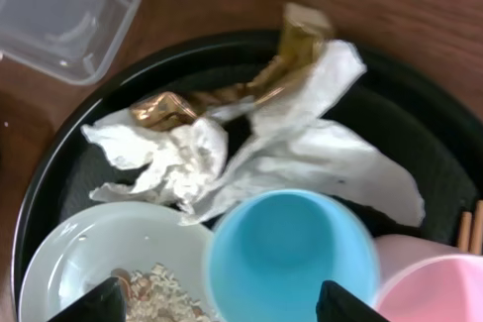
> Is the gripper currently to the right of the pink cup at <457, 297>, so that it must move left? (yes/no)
no
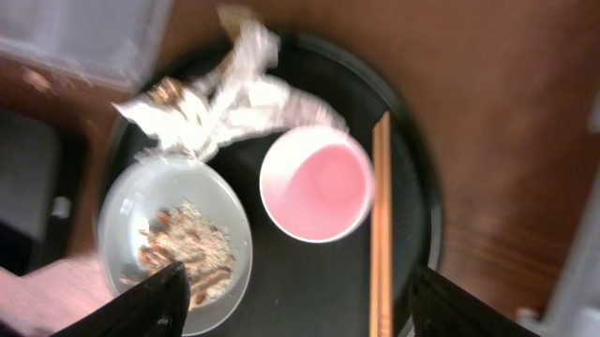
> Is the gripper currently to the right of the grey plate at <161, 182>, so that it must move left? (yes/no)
yes
